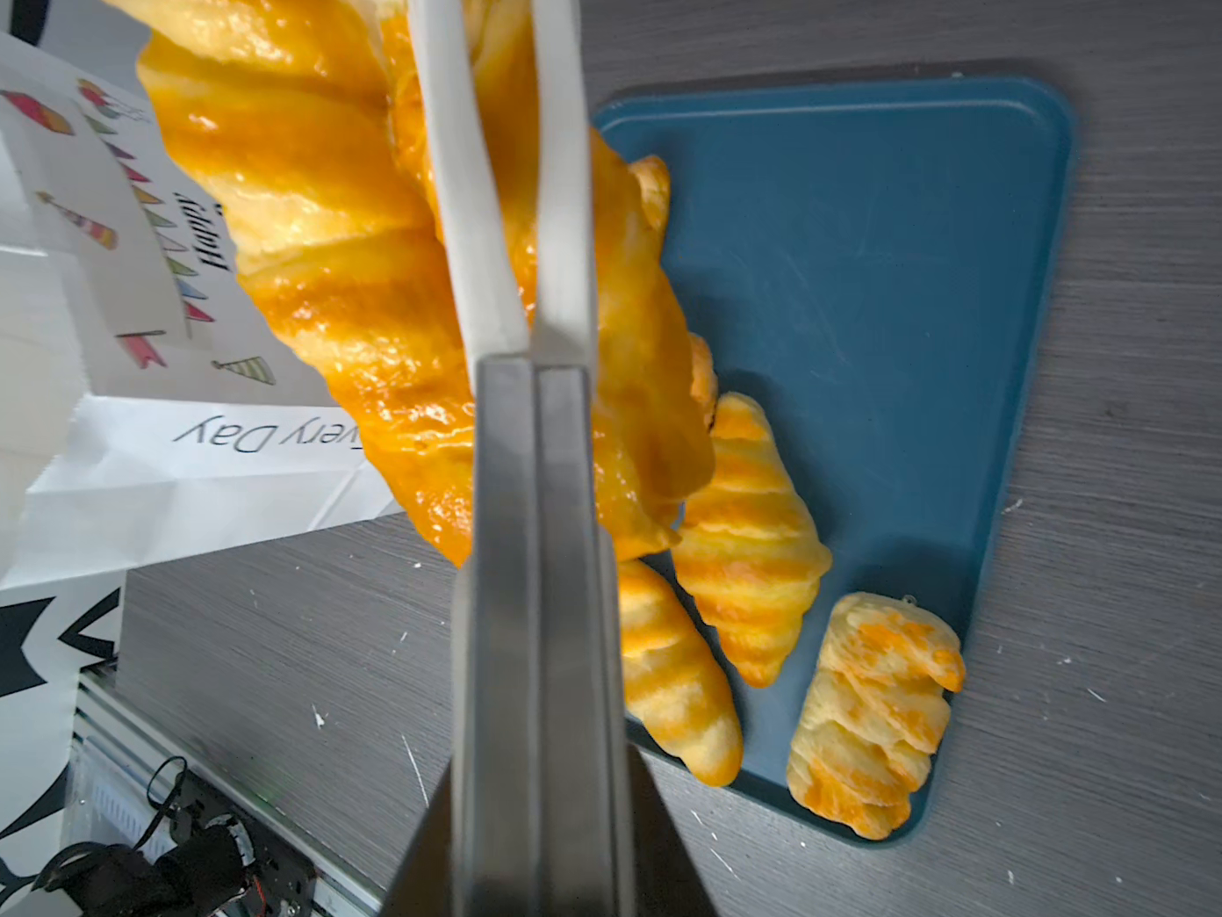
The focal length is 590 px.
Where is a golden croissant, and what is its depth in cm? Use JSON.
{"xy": [873, 716], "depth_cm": 28.3}
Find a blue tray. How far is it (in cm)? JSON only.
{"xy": [867, 206], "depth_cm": 32.3}
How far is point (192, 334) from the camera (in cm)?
25.1
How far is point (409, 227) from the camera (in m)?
0.114
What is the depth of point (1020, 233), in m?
0.294
